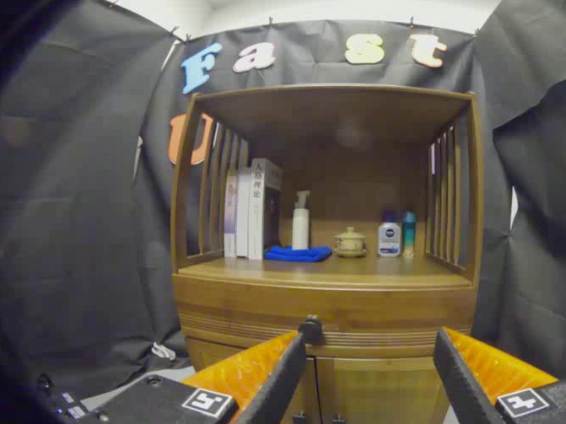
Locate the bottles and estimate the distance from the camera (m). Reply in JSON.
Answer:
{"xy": [390, 238], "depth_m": 0.689}

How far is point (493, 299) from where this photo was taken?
31.75 inches

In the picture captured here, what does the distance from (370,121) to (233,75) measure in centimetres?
97.2

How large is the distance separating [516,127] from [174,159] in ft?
4.93

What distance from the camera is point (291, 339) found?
0.14m

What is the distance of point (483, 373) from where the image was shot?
0.222 ft

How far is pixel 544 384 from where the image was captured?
0.130 feet

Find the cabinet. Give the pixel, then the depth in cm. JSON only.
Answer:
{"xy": [332, 303], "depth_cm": 41.2}

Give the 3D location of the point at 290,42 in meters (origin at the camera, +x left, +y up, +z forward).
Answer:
(0.061, 1.055, 1.213)

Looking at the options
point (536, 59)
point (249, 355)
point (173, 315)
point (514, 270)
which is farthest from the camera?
point (173, 315)

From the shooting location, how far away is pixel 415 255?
2.230 feet

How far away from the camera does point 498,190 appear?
0.85 metres

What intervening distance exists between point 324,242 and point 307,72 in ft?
3.20

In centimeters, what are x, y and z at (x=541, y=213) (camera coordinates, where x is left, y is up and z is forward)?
(-83.0, 0.9, 59.2)

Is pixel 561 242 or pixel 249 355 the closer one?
pixel 249 355

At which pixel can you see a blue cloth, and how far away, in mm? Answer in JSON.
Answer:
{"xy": [297, 254], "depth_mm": 649}

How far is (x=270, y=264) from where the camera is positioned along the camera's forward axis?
608mm

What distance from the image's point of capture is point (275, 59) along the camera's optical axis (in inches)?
46.97

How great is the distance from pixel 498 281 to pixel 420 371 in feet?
2.53

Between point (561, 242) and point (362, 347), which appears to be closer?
point (362, 347)

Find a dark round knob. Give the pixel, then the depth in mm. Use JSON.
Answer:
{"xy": [310, 330], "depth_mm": 387}
